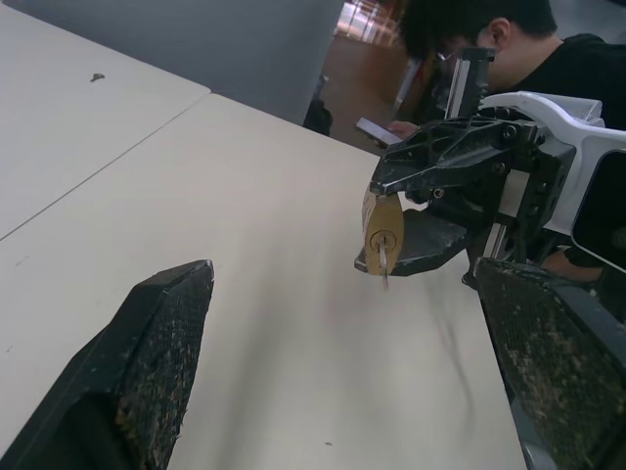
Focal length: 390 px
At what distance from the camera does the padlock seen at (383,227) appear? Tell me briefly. Seen from the camera, the padlock seen at (383,227) lies at a depth of 0.116 m.
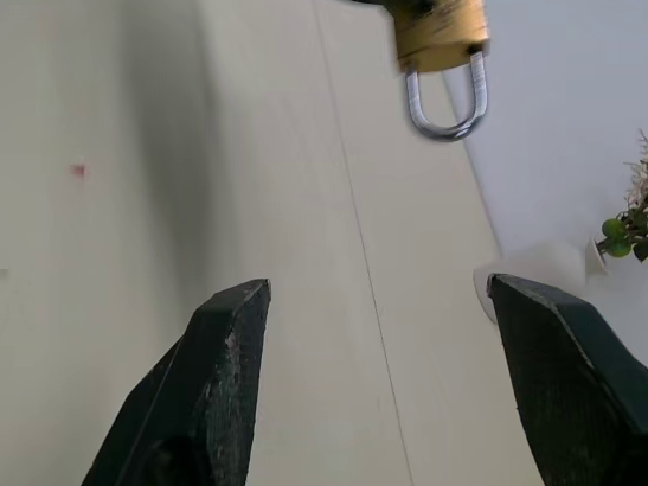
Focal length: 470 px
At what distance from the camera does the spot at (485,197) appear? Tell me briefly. Seen from the camera, the spot at (485,197) lies at a depth of 0.666 m.
